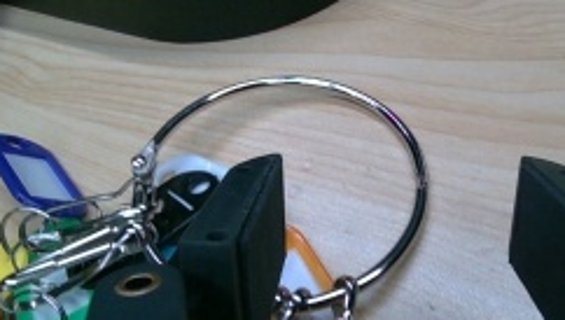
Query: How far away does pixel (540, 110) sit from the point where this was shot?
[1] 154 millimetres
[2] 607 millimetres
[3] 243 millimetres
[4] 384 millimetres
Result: 1
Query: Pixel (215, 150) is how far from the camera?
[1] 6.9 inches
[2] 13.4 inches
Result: 1
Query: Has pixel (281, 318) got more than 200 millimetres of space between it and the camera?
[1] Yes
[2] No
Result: 2
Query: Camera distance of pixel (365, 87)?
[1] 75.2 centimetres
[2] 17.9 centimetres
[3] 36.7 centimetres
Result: 2
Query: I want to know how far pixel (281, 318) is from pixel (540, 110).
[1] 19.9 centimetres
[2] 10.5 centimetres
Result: 2
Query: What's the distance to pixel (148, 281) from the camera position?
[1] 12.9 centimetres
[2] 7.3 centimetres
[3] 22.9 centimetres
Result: 2
